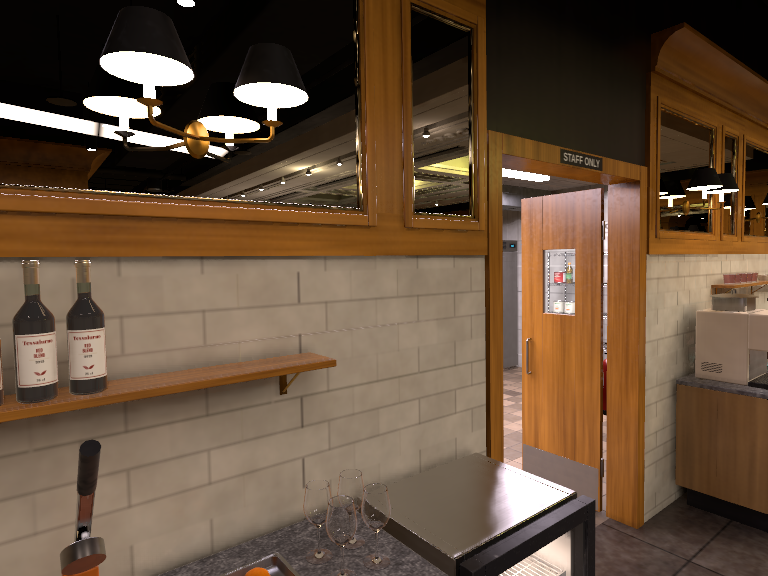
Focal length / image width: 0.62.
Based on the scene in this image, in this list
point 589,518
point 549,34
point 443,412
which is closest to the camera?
point 589,518

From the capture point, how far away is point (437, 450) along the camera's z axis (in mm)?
1918

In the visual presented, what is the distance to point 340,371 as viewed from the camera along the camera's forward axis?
162.8cm

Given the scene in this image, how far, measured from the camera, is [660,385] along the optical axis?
3.139 metres

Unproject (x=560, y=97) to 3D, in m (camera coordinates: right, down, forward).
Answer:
(0.877, -0.946, 2.390)

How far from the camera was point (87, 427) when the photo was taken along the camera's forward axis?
3.881 feet

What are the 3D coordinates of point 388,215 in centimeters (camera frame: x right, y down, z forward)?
(1.6, -25.8, 171.5)

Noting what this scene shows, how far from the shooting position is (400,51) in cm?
172.6

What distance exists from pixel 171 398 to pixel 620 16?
300.9 cm

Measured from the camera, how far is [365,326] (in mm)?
1686

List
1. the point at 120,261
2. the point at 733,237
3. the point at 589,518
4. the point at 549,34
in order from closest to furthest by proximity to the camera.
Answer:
the point at 120,261 → the point at 589,518 → the point at 549,34 → the point at 733,237

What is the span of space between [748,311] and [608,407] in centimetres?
111.4

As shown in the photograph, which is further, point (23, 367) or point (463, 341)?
point (463, 341)

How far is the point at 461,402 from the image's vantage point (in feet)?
6.544

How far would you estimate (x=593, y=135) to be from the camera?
2.586 meters

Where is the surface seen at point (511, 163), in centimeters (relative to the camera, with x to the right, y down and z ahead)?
(61.1, -59.6, 230.4)

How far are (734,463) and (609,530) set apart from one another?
0.885 meters

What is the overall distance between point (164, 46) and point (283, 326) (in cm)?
80.4

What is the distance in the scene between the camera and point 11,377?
3.576ft

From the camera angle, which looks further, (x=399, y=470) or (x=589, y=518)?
(x=399, y=470)

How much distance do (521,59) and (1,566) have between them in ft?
8.203

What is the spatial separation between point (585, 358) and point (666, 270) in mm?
775

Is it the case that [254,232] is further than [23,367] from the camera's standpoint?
Yes
